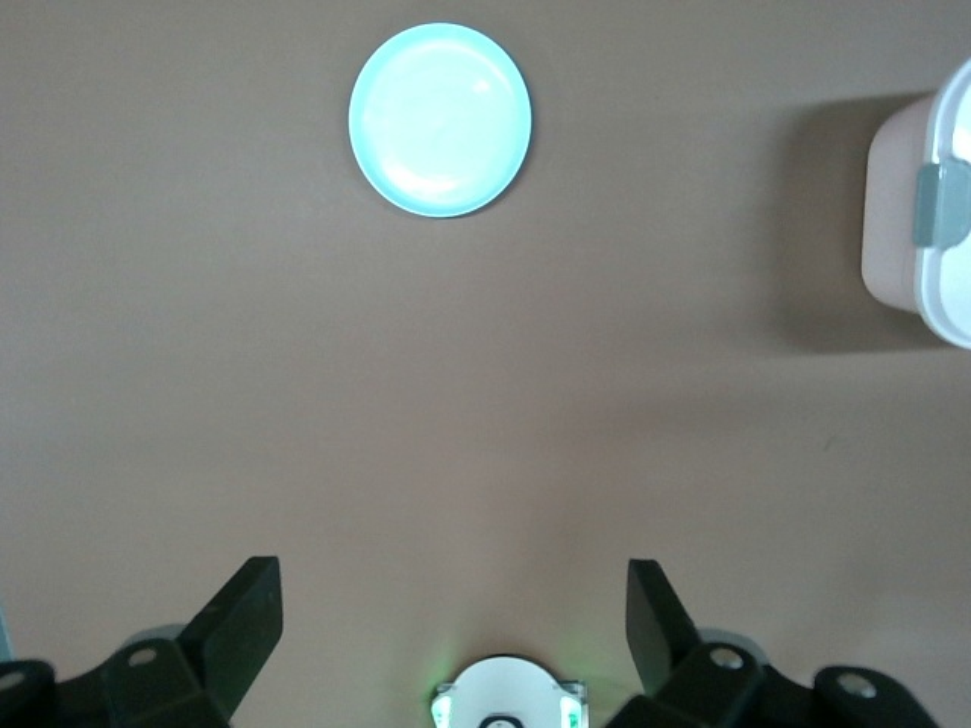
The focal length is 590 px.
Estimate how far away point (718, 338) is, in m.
0.64
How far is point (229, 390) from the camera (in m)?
0.68
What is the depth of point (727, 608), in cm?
70.6
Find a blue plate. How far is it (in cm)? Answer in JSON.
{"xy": [440, 120], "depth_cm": 60.2}
